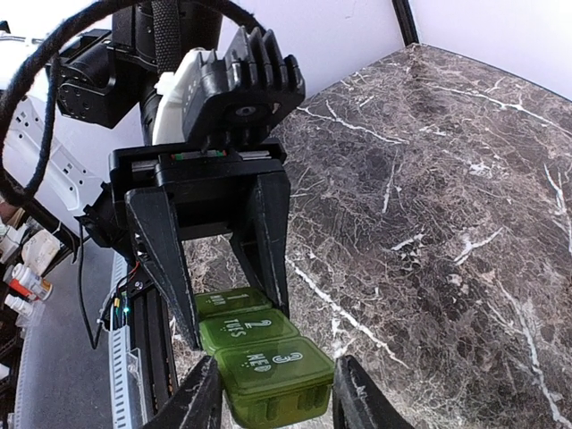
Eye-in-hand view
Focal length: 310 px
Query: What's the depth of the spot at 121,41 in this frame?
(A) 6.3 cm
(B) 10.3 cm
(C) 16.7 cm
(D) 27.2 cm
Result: (C) 16.7 cm
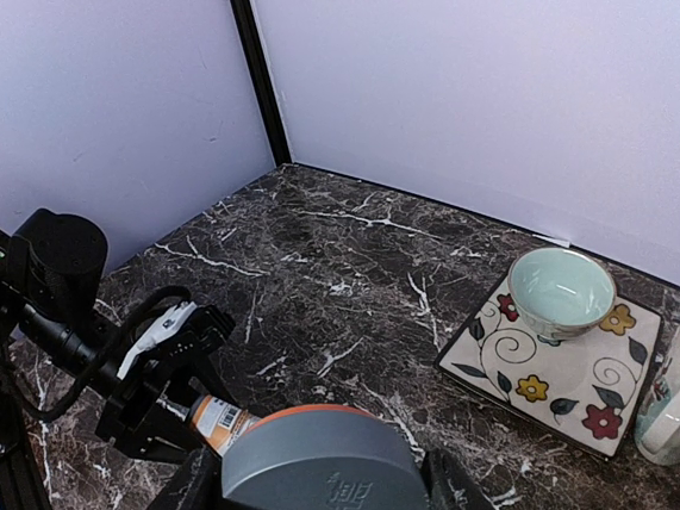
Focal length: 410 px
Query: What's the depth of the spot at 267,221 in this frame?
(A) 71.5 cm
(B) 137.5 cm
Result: (A) 71.5 cm
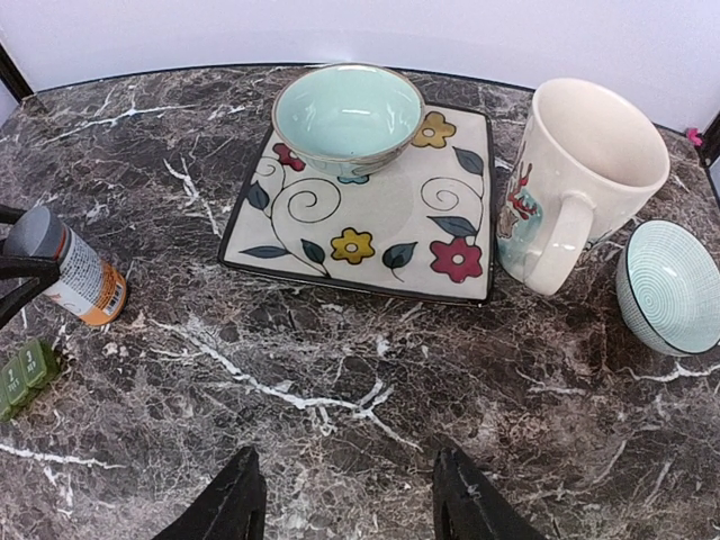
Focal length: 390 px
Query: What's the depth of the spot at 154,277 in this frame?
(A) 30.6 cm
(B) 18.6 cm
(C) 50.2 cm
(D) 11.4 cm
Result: (A) 30.6 cm
